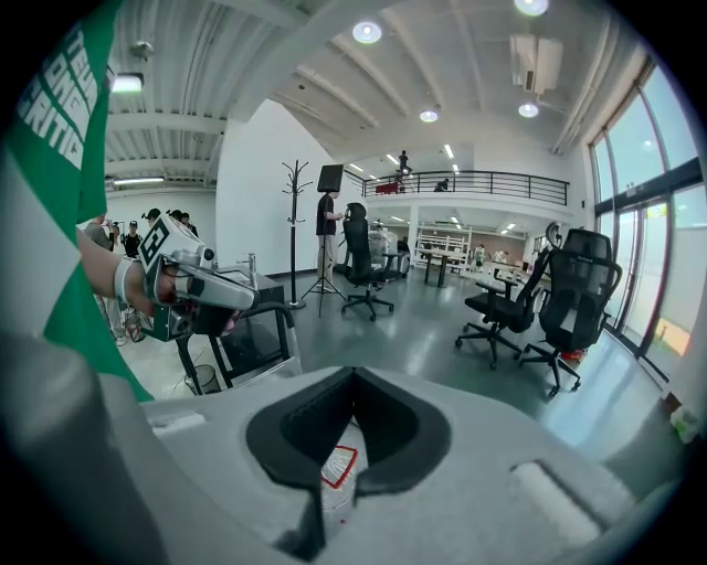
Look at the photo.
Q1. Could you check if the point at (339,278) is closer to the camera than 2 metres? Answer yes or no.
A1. No

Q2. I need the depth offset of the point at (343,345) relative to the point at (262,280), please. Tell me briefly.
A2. The point at (343,345) is farther from the camera than the point at (262,280) by 0.26 metres.

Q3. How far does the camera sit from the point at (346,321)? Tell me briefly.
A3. The point at (346,321) lies at roughly 1.73 metres from the camera.

